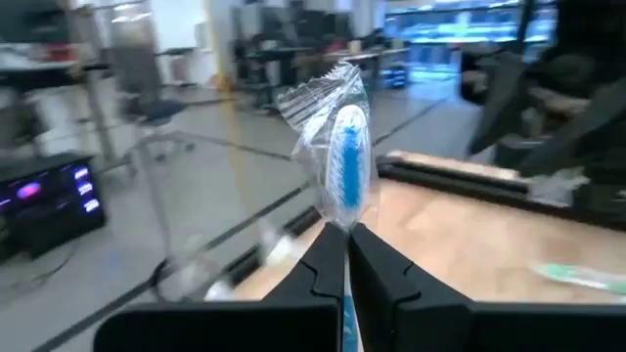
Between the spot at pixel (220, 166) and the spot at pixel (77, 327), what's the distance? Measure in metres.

1.88 m

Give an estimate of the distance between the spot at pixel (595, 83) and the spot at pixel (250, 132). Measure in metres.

4.08 m

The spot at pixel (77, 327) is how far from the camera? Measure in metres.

1.35 m

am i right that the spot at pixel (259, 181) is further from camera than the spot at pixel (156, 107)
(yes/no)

No

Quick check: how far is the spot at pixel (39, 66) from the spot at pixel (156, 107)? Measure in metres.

0.91 m

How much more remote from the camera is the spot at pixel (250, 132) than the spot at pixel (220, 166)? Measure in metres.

1.06 m

